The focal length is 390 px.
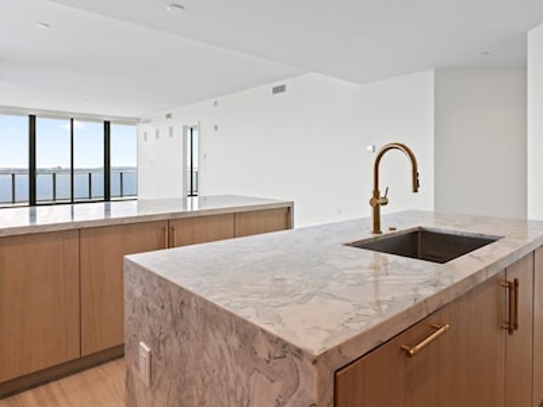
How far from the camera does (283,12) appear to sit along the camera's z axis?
3.05m

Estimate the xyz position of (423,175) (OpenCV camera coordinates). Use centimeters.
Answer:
(206, -40, 516)

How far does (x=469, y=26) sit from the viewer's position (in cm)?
332

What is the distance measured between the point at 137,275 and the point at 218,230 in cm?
161

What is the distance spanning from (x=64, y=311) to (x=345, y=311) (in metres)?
1.93

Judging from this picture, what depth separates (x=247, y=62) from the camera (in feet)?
18.0

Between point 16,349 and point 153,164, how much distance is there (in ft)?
30.2

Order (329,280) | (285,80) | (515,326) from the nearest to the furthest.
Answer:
(329,280) → (515,326) → (285,80)

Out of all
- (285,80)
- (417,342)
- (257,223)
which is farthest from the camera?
(285,80)

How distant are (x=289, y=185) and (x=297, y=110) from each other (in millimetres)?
1361

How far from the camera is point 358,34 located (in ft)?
11.7

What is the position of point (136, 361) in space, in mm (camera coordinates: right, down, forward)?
(-420, 488, 1273)

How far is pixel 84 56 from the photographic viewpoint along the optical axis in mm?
5021

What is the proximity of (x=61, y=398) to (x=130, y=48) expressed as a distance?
3.94 m

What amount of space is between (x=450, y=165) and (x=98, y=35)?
4607 mm

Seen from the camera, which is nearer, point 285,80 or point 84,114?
point 285,80

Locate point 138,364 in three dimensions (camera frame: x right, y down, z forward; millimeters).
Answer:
(-404, 487, 1249)

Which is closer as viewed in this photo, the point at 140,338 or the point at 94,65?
the point at 140,338

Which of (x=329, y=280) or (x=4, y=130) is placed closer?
(x=329, y=280)

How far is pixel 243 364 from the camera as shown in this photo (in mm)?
809

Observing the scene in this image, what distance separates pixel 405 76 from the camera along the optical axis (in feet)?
17.1

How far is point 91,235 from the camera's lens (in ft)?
7.45

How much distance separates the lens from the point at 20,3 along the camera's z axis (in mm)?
3322
